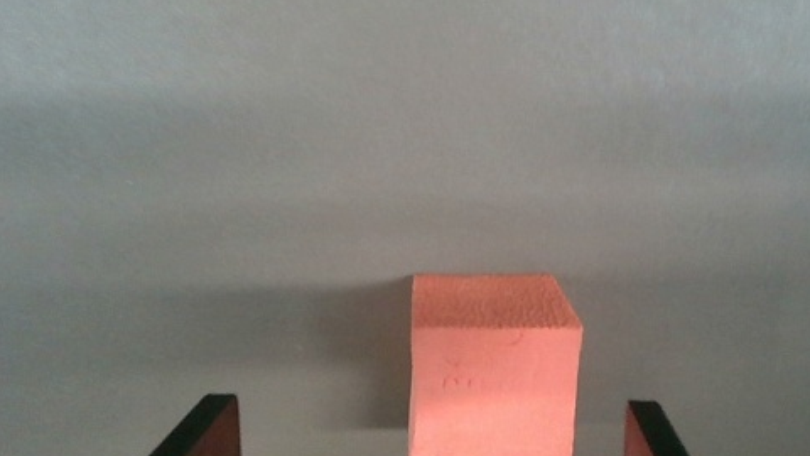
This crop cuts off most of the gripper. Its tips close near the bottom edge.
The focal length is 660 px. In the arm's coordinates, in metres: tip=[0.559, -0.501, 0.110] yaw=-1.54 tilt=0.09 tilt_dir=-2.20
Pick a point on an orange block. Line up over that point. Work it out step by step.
Orange block: pixel (496, 338)
Going straight down, the gripper lands at: (431, 351)
Offset right in the picture: about 0.022 m
Offset up in the picture: about 0.003 m
Picture right, in the arm's axes = (cos(yaw), sin(yaw)) = (cos(-1.54), sin(-1.54)) = (0.031, -1.000)
Picture up, in the arm's axes = (-sin(yaw), cos(yaw)) = (1.000, 0.031)
Move = offset right * picture right + offset up * picture up = 0.022 * (0.031, -1.000) + 0.003 * (1.000, 0.031) = (0.004, -0.022) m
Target = tip + move = (0.559, -0.501) + (0.004, -0.022) = (0.563, -0.523) m
Distance to move = sqrt(0.004^2 + (-0.022)^2) = 0.022 m
Lined up already (within 0.02 m)? 0.022 >= 0.02, so no
